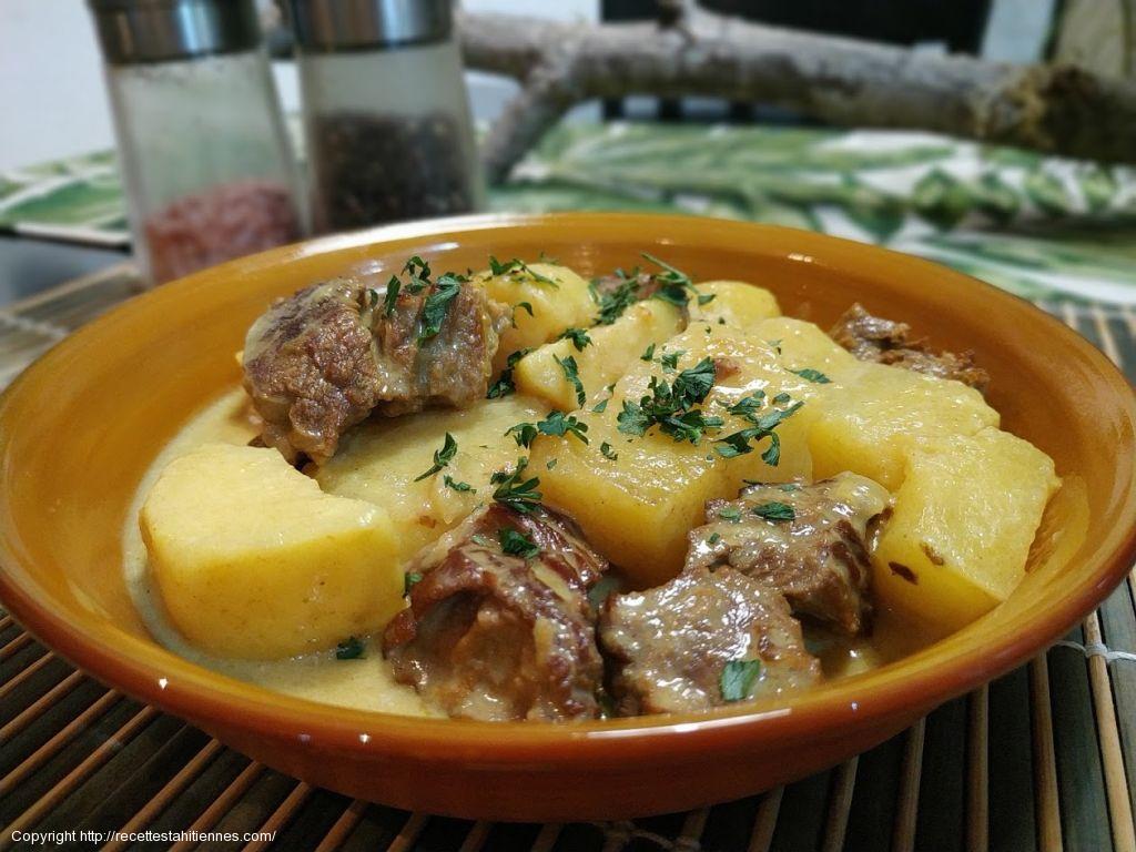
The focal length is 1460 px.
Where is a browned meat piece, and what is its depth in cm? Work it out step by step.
Pixel: (363, 361)
Edge pixels: (244, 385), (499, 328)
Apparent size = √((499 - 244)² + (385 - 328)²) = 261 px
Real size ≈ 5.2 cm
Distance from the camera = focal length × real size / apparent size = 1460 × 5.2 / 261 = 29.1 cm
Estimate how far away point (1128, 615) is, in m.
0.279
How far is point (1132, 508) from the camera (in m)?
0.241
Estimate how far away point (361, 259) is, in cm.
36.8
